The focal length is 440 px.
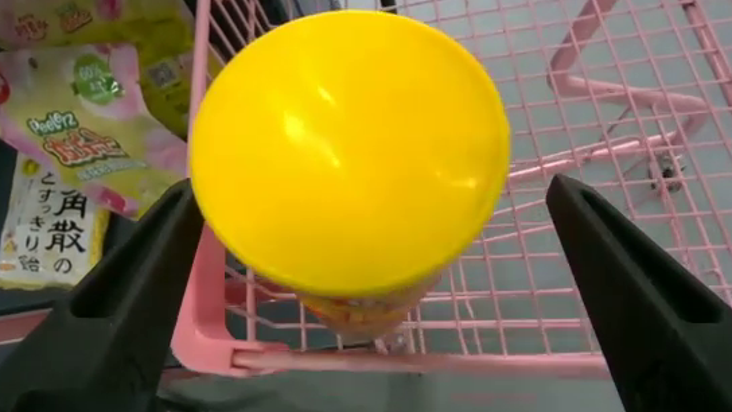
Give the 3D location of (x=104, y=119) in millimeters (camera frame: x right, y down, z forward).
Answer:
(-182, -60, 294)

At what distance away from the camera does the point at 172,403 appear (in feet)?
2.84

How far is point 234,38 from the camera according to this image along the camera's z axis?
290mm

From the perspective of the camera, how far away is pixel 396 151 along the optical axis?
86mm

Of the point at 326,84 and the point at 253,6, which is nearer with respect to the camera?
the point at 326,84

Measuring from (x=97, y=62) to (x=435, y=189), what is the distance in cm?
28.1

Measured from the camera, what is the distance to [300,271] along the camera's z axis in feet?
0.26

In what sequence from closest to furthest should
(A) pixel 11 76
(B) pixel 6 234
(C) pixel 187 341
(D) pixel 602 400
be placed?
(C) pixel 187 341 → (A) pixel 11 76 → (B) pixel 6 234 → (D) pixel 602 400

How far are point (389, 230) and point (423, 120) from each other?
2.4 centimetres

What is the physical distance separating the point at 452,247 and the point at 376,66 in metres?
0.04

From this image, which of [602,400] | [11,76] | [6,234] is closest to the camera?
[11,76]

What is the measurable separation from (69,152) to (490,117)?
0.36m

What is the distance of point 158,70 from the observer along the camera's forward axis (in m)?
0.37

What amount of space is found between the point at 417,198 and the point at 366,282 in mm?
18

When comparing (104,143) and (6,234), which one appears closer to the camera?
(104,143)

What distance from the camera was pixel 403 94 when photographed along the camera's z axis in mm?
90

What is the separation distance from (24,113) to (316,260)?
0.35m

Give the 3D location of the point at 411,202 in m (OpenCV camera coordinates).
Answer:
(0.008, -0.001, 0.083)

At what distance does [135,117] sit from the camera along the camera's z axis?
0.29 meters

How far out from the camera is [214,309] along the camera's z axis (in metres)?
0.19

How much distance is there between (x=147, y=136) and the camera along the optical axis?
30.4cm

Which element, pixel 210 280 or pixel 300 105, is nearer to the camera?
pixel 300 105

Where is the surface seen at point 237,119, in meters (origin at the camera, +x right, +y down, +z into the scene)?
(-0.027, -0.018, 0.090)
